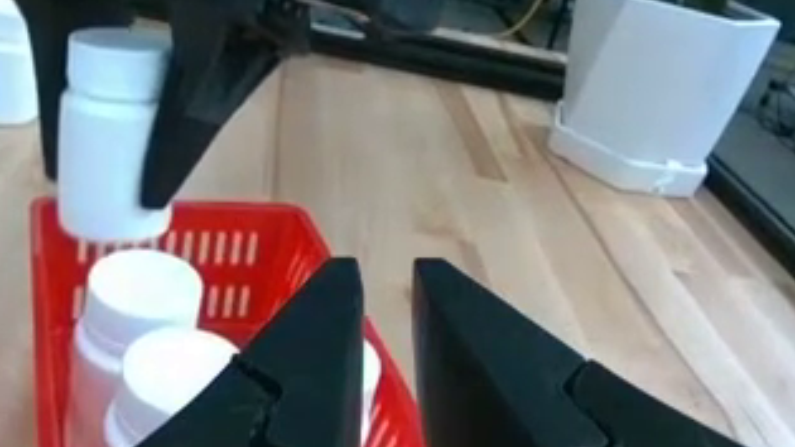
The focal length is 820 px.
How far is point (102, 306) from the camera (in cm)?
25.2
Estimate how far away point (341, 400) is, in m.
0.068
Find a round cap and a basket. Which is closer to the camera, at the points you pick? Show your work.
Round cap: pixel (114, 54), depth ≈ 27.2 cm
Basket: pixel (256, 251), depth ≈ 35.9 cm
Compare the depths: 27.2 < 35.9
Closer to the camera: round cap
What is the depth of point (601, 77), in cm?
61.0
